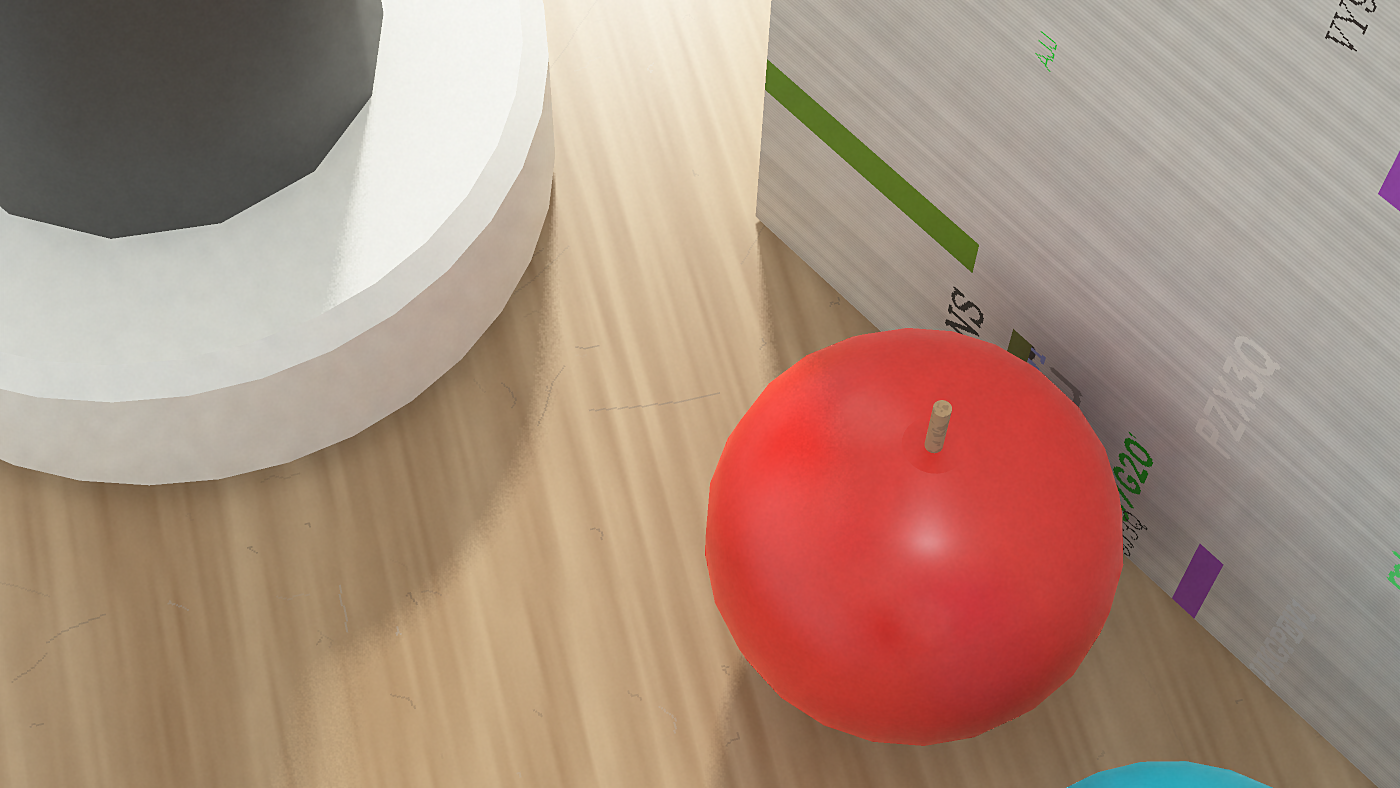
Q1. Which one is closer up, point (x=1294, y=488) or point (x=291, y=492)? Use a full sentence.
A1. Depth-wise, of point (x=1294, y=488) and point (x=291, y=492), the nearer is point (x=1294, y=488).

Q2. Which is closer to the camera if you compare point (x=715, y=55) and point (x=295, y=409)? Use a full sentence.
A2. In the comparison between point (x=715, y=55) and point (x=295, y=409), the closer to the camera is point (x=295, y=409).

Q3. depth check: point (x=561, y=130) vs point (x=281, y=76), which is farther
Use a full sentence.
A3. Of the two, point (x=561, y=130) and point (x=281, y=76), the farther is point (x=561, y=130).

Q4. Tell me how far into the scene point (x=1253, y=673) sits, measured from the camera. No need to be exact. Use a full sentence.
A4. Measured from the camera, point (x=1253, y=673) is 34 cm away.

